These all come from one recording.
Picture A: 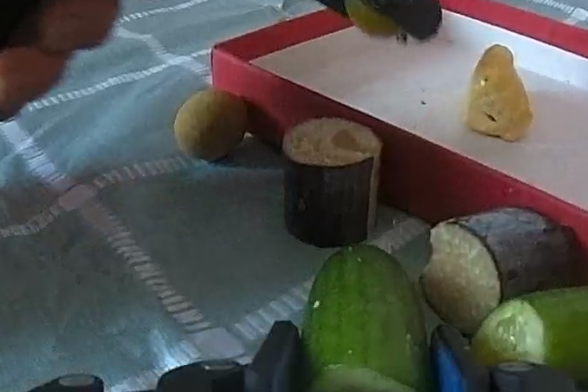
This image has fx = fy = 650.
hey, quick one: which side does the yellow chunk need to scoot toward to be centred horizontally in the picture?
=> Left
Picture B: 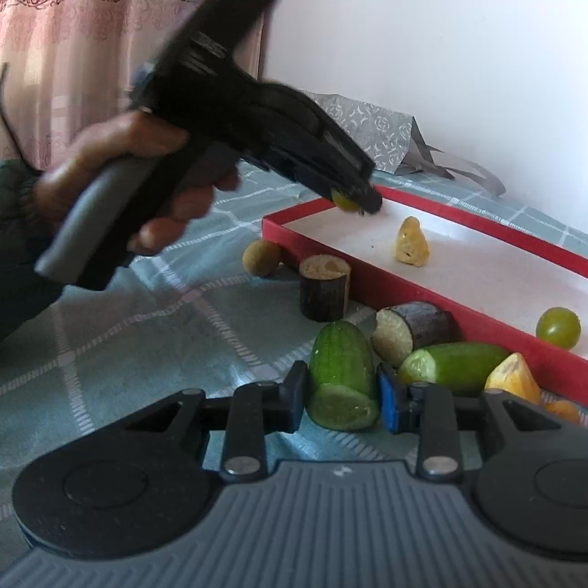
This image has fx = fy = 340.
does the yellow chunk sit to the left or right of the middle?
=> Right
